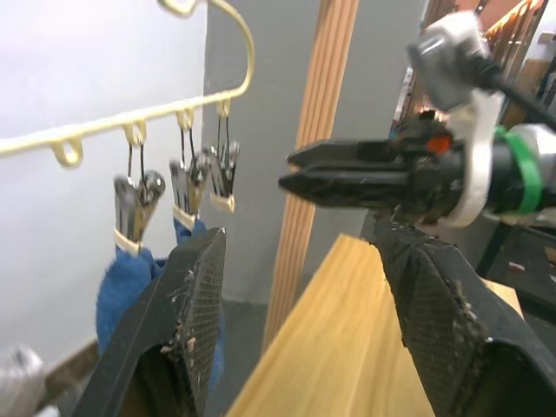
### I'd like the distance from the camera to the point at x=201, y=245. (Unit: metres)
That's 0.082 m.

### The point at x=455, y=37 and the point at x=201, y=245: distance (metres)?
Straight line: 0.159 m.

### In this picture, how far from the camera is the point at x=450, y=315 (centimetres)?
Its depth is about 6.4 cm.

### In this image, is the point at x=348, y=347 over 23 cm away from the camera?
Yes

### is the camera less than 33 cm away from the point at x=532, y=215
Yes

